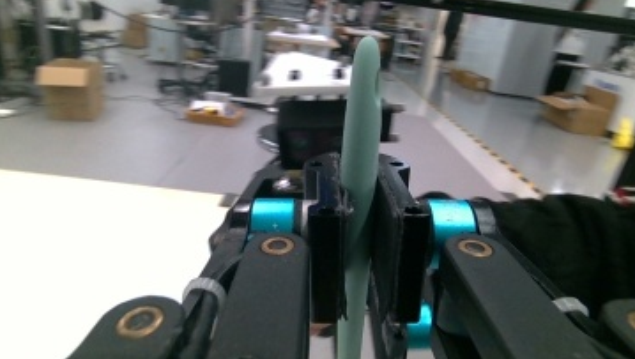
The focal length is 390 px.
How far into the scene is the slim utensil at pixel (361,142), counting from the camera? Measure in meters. 0.091 m
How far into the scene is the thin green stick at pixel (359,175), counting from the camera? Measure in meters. 0.092 m
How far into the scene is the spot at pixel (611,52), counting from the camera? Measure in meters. 4.367 m
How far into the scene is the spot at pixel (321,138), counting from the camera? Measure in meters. 0.182 m
